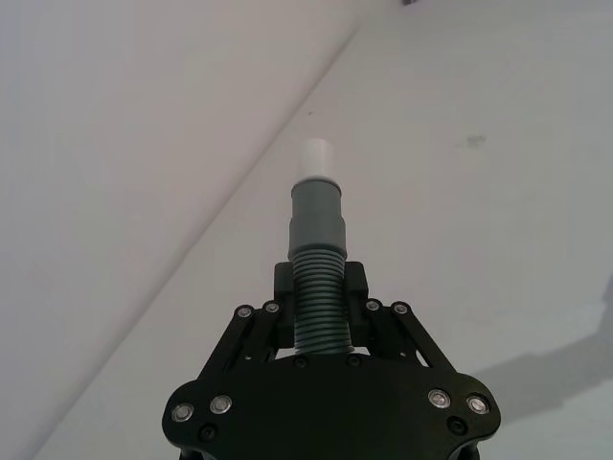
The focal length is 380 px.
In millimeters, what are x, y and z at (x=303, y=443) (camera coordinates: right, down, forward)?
(-1, 49, 86)

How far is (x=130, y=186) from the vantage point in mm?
383

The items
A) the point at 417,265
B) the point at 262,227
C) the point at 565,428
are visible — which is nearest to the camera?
the point at 565,428

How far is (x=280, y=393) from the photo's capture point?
9.9cm

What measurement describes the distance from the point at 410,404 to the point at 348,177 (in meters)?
0.286

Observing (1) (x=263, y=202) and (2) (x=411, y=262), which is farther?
(1) (x=263, y=202)

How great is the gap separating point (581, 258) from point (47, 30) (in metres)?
0.429

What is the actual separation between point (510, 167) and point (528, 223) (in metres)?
0.058

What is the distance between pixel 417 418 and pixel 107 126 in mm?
373

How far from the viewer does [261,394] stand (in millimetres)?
99

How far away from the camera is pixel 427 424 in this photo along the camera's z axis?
90 millimetres

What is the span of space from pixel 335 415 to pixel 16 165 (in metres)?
0.334

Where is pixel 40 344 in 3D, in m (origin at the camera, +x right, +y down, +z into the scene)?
(-0.237, 0.101, 0.333)

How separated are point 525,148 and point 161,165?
349mm

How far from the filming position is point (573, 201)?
24.8 cm

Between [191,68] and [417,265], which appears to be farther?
[191,68]

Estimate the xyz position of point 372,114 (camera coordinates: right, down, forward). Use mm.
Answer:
(74, -129, 416)

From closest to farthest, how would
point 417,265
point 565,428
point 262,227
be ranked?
point 565,428 < point 417,265 < point 262,227

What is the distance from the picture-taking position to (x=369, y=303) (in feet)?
0.468

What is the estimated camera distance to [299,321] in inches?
5.70

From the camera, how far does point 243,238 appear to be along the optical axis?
383 millimetres

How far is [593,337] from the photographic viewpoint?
0.650ft
